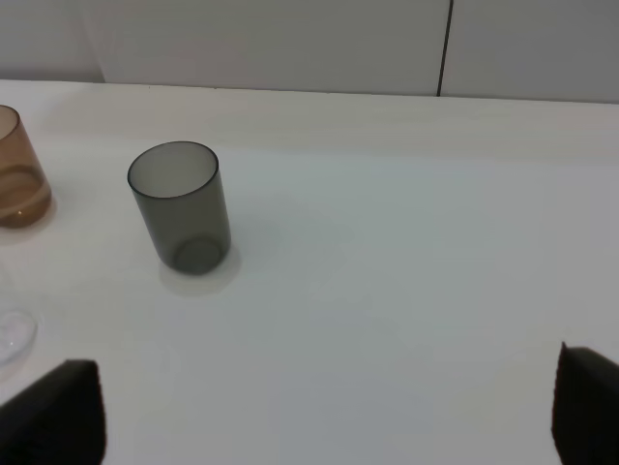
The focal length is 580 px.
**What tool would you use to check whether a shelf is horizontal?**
A spirit level

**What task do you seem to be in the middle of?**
I seem to be handling or arranging cups on a table, though nothing is in my gripper yet.

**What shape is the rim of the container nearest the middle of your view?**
Round

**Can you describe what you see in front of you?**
I see a mostly empty white tabletop with a few see-through cups on the left side: a dark grey one, a brown one cut off by the edge, and a clear one that is partly out of view. Pale grey panels stand behind the table. Two black gripper fingers show at the lower left and right edges.

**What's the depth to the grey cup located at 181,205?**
Close to 42.3 centimeters.

